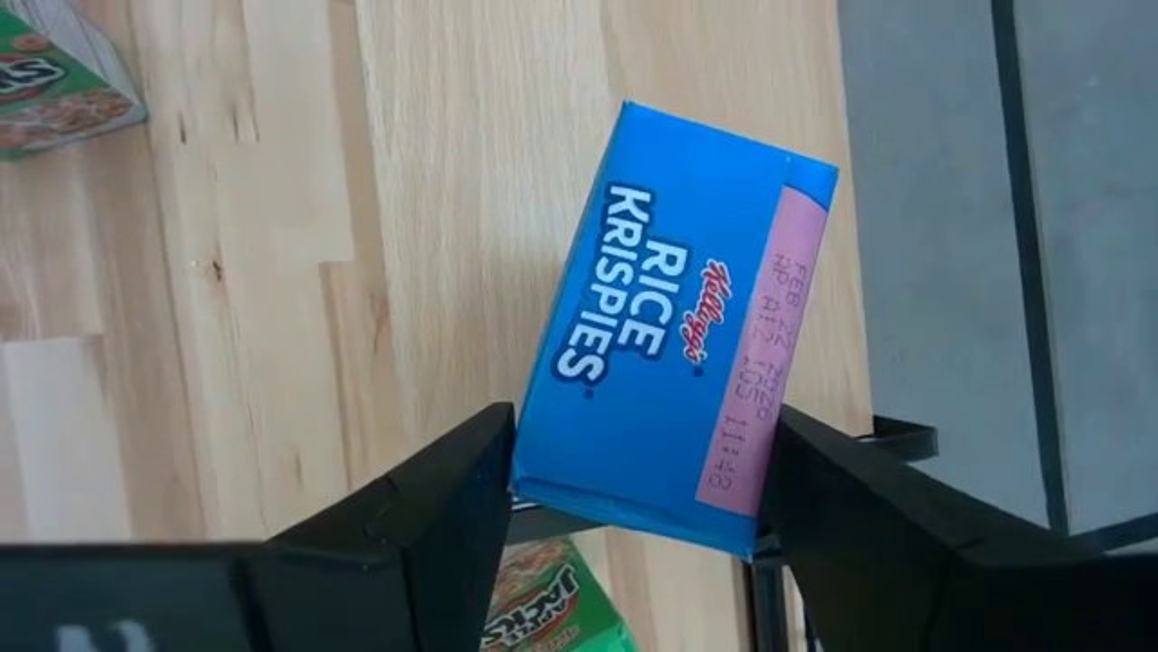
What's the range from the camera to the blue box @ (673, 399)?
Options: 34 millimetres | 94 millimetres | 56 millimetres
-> 94 millimetres
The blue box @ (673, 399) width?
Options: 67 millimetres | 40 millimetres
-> 40 millimetres
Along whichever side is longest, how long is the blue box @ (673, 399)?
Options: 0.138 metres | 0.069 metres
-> 0.069 metres
